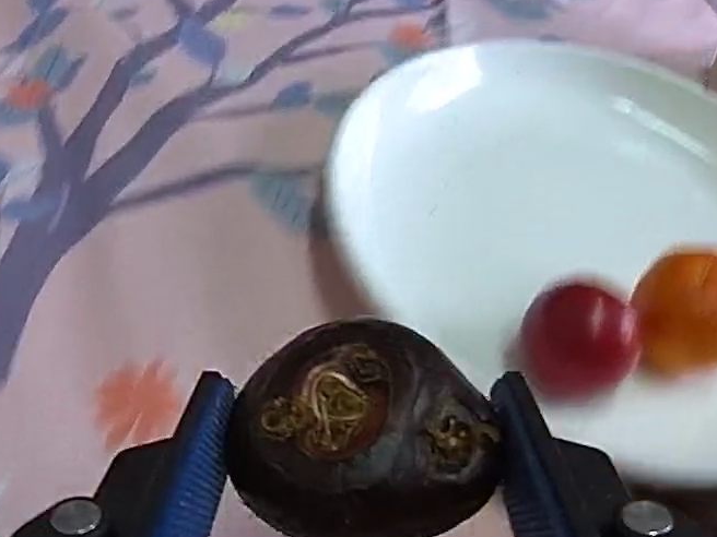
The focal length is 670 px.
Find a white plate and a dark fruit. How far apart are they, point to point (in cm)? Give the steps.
White plate: pixel (488, 172), depth ≈ 31.2 cm
Dark fruit: pixel (360, 439), depth ≈ 9.7 cm
Offset across the image ≈ 8.3 cm
Depth offset = 31.2 - 9.7 = 21.5 cm
Total distance = sqrt(offset across the image^2 + depth offset^2) = sqrt(8.3^2 + 21.5^2) = 23.0 cm
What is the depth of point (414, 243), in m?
0.27
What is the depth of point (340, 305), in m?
0.25
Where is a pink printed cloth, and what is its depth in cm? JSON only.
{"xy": [26, 198], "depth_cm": 27.5}
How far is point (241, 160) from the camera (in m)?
0.30
